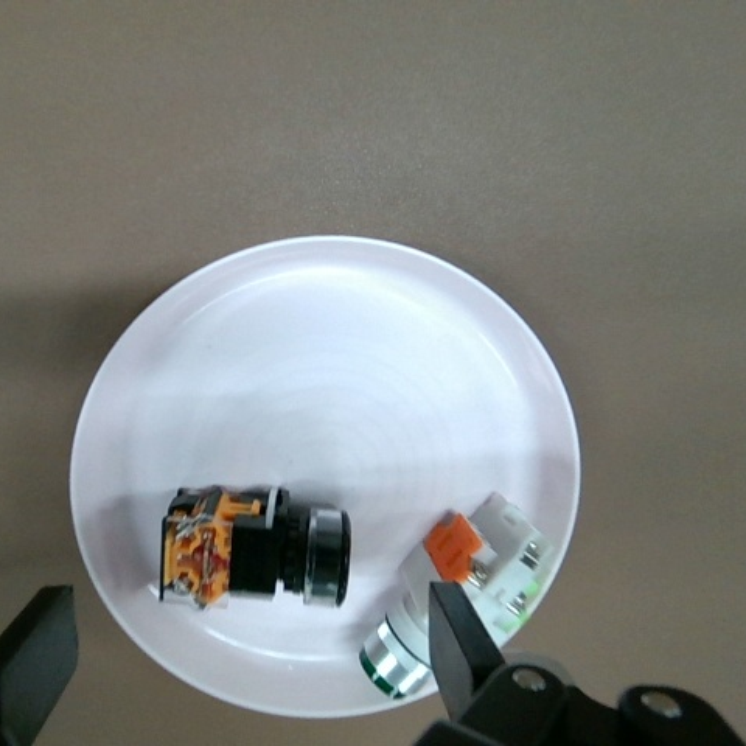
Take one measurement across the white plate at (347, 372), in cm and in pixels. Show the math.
True size ≈ 18.3 cm
Opposite edges: (140, 646), (498, 298)
Apparent size = √((498 - 140)² + (646 - 298)²) = 499 px
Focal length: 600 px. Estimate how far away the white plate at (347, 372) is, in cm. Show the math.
Depth = focal length · true size / apparent size = 600 · 18.3 / 499 = 22.0 cm
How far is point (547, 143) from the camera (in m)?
0.21
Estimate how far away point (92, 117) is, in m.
0.21
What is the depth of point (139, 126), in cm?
20.8
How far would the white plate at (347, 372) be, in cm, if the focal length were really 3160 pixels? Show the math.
Depth = focal length · true size / apparent size = 3160 · 18.3 / 499 = 115.9 cm
